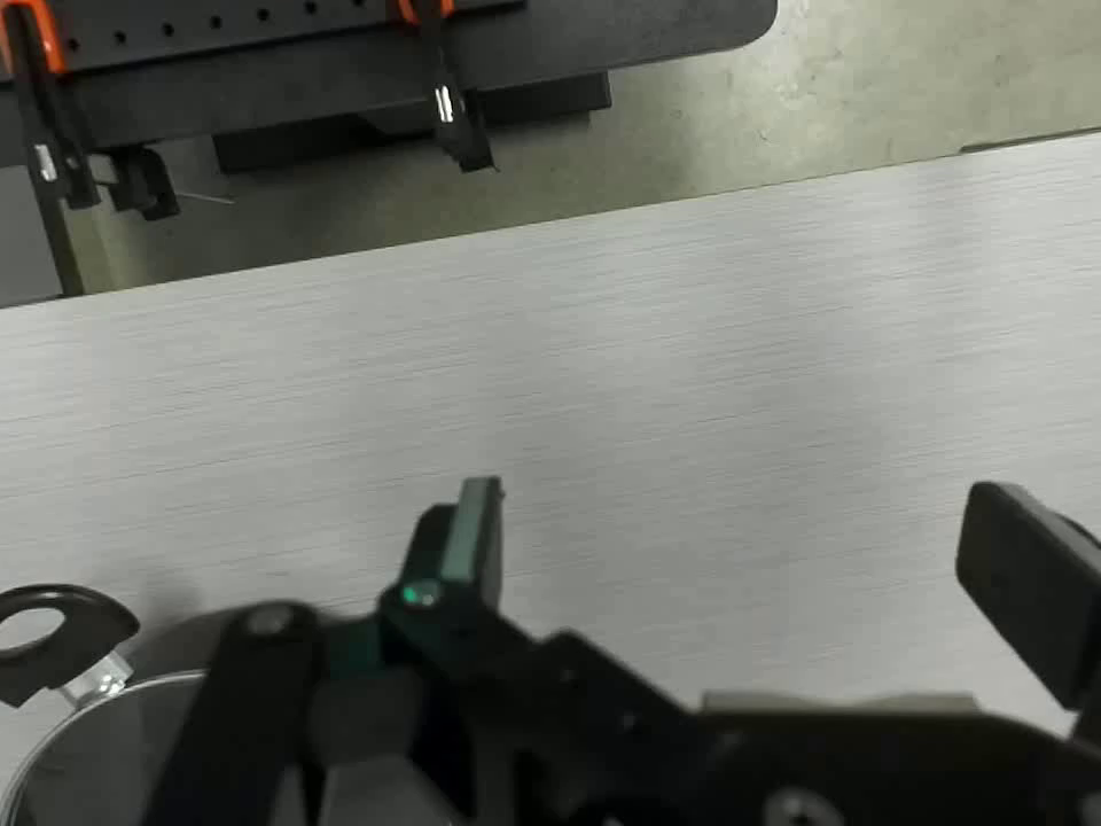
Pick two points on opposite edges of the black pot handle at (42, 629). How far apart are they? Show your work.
True size ≈ 5.7 cm
Endpoints: (15, 588), (74, 678)
Size in pixels = √((74 - 15)² + (678 - 588)²) = 108 px
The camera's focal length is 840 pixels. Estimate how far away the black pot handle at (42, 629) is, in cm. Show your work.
Distance from the camera = focal length × true size / size in pixels = 840 × 5.7 / 108 = 44.3 cm
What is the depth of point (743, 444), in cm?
54.7
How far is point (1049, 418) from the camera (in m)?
0.554
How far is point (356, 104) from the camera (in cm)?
48.5
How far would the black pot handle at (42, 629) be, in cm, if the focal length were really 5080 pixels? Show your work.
Distance from the camera = focal length × true size / size in pixels = 5080 × 5.7 / 108 = 268.1 cm
